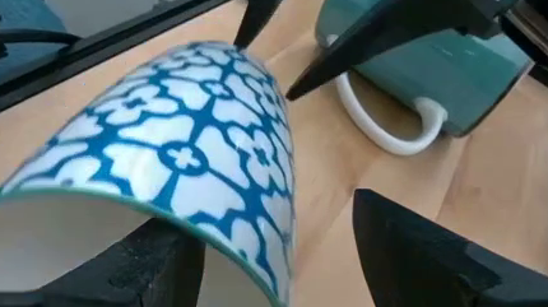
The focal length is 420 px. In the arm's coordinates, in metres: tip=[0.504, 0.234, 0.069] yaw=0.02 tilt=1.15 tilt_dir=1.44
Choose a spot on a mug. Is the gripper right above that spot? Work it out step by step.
Mug: pixel (450, 73)
Where the gripper would land: (215, 300)
Gap right in the picture ≈ 0.119 m
Gap up in the picture ≈ 0.126 m
Picture right, in the arm's axes = (cos(yaw), sin(yaw)) = (cos(0.02), sin(0.02)) = (1.000, 0.020)
Picture up, in the arm's axes = (-sin(yaw), cos(yaw)) = (-0.020, 1.000)
Move = gap right · picture right + gap up · picture up = 0.119 · (1.000, 0.020) + 0.126 · (-0.020, 1.000) = (0.116, 0.128) m
New position = tip + move = (0.504, 0.234) + (0.116, 0.128) = (0.620, 0.362) m
Distance to move = √(0.116² + 0.128²) = 0.173 m
Lined up (within 0.02 m)? 0.173 ≥ 0.02, so no
